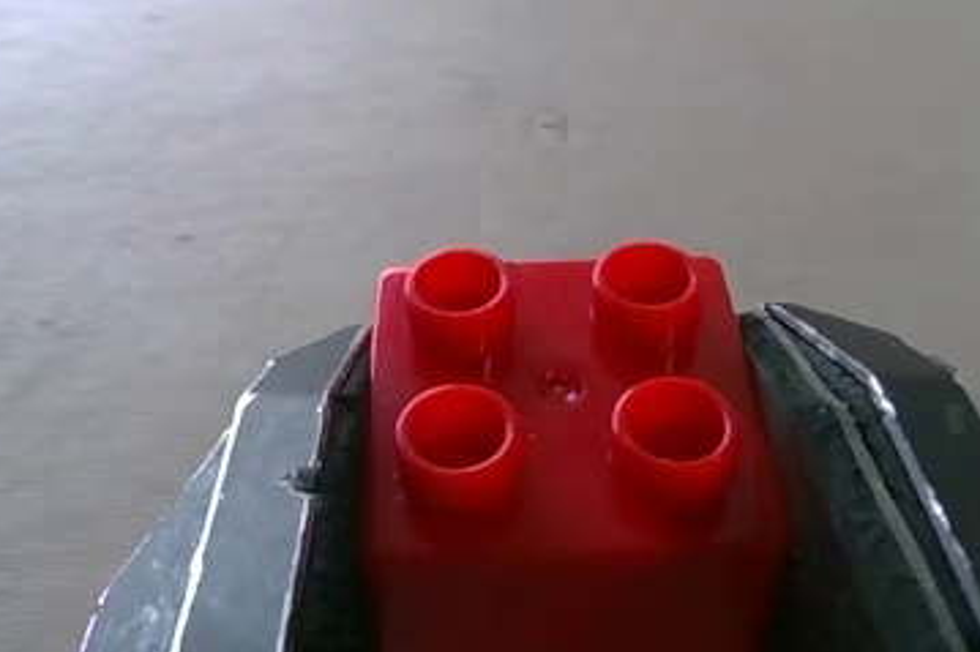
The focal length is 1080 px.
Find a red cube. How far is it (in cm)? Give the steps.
Pixel: (563, 511)
Edges: (368, 522), (783, 506)
Apparent size = sqrt((783 - 368)**2 + (522 - 506)**2) = 415 px
True size ~ 2.8 cm
Depth = focal length * true size / apparent size = 1080 * 2.8 / 415 = 7.3 cm
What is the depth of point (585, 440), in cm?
7.9
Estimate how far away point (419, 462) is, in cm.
7.1
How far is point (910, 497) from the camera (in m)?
0.06
